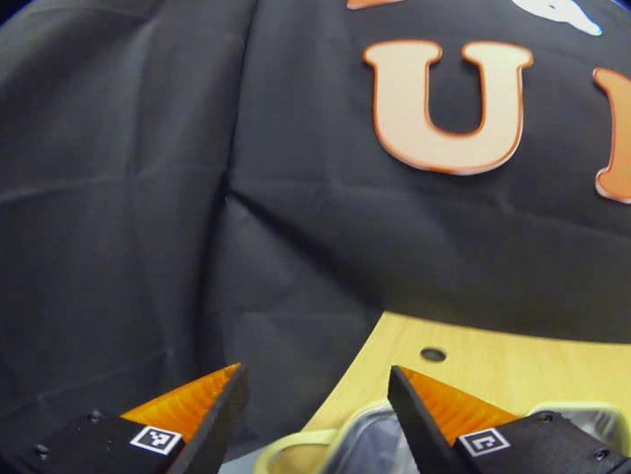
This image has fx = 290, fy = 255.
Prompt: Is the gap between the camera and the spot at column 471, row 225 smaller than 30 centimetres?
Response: no

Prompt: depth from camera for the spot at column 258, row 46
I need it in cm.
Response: It's 55.8 centimetres away.

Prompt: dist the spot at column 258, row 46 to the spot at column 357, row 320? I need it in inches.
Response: 32.1 inches or so.

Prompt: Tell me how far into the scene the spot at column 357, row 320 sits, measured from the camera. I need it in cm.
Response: I'd say 65.0 centimetres.

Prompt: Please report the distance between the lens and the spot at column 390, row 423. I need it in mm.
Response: Maybe 272 millimetres.

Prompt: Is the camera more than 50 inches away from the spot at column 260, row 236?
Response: no

